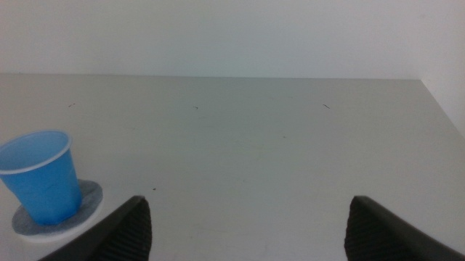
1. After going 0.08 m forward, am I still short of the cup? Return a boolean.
True
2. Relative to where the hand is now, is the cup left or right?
Left.
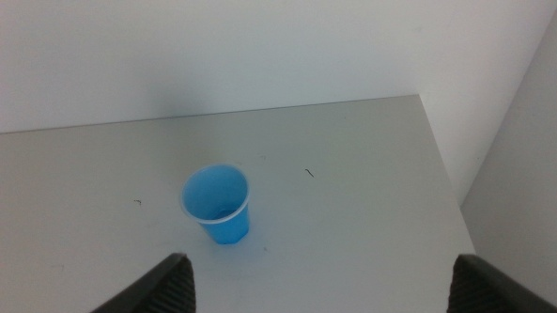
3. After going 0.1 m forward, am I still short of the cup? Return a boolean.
True
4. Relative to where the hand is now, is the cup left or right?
Left.
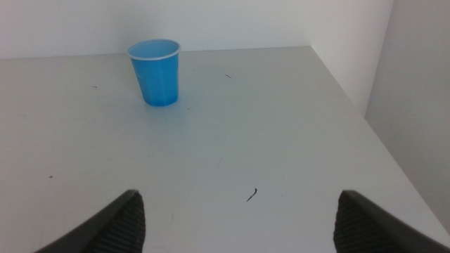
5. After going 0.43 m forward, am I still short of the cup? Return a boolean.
False
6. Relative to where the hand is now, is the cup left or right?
Left.
